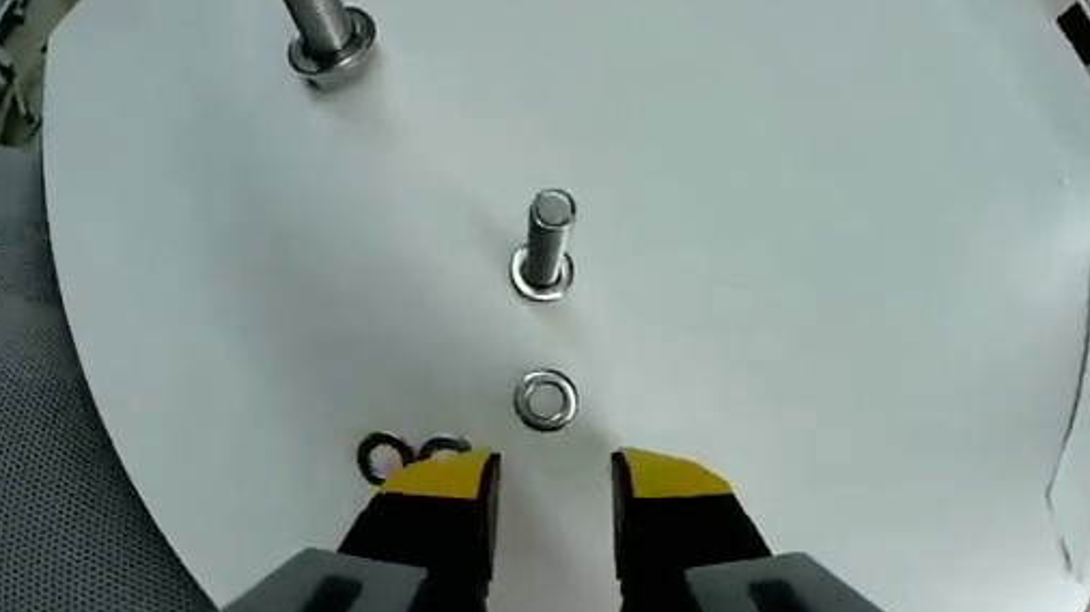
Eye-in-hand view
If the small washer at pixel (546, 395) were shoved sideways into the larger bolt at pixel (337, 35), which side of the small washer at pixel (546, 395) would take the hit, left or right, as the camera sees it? left
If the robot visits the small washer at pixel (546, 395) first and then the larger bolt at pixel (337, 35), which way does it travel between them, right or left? left
